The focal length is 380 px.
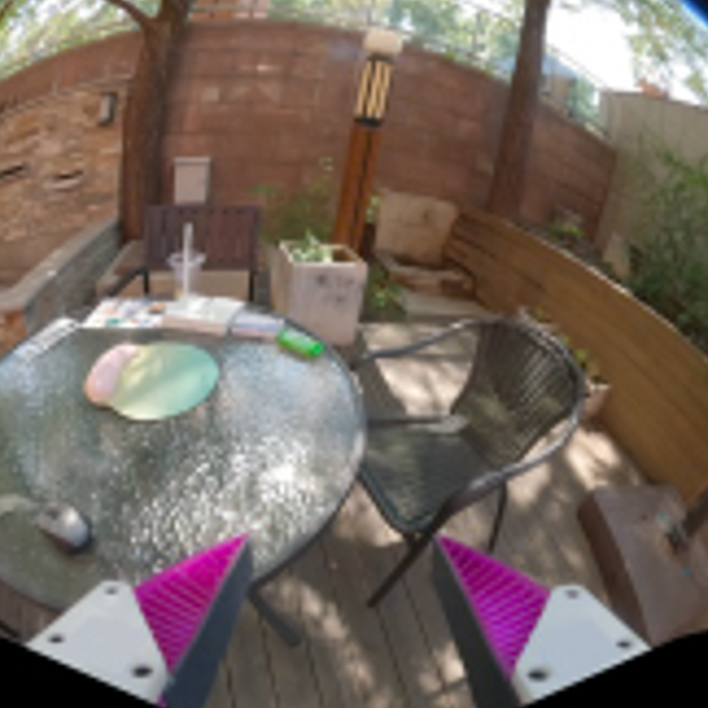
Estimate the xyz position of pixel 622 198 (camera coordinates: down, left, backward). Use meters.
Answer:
(-2.271, -3.666, -3.899)

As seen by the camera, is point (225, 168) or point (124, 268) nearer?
point (124, 268)

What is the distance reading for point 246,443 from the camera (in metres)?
0.53

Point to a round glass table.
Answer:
[246,461]

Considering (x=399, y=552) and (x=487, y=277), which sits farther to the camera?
(x=487, y=277)

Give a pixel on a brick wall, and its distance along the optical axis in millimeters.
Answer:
(268, 111), 2915 millimeters

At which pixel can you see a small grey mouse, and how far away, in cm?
[63,526], 30.2 cm

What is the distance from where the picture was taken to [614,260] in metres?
3.22

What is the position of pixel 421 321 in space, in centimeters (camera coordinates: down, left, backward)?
(-26.0, -52.0, -291.1)

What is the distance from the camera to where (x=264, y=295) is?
97.07 inches

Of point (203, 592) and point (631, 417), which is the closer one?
point (203, 592)

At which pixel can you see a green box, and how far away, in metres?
(303, 347), 0.758 metres

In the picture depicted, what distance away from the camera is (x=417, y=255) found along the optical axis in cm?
392.0

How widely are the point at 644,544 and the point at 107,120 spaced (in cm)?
454.5

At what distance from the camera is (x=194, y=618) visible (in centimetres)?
7.6

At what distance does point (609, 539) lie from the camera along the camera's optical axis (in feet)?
3.84

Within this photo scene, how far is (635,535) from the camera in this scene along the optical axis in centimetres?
115.5

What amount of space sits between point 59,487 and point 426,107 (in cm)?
406.6

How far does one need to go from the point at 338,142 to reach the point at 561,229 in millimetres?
2242

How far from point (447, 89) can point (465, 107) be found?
0.27 metres

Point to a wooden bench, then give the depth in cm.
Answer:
(662, 373), 170.6 cm

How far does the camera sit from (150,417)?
20.57 inches
